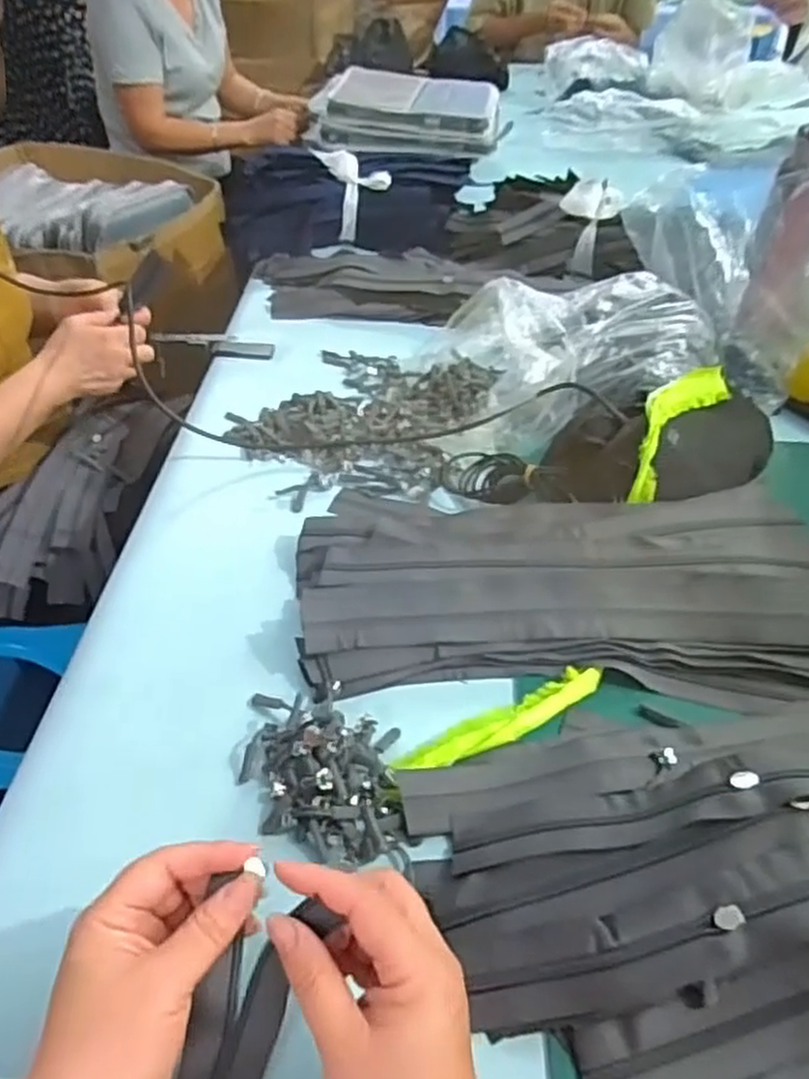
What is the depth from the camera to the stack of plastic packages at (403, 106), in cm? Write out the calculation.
Opposite edges: (308, 103), (500, 125)
True span across the view ≈ 34.4 cm
Span in the image = √((500 - 308)² + (125 - 103)²) = 193 px
Focal length ≈ 740 px
Depth = focal length × true span / span in the image = 740 × 34.4 / 193 = 131.9 cm
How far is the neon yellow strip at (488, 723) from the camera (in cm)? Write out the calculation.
Opposite edges: (402, 771), (602, 669)
True span across the view ≈ 15.3 cm
Span in the image = √((602 - 402)² + (771 - 669)²) = 225 px
Depth = focal length × true span / span in the image = 740 × 15.3 / 225 = 50.3 cm
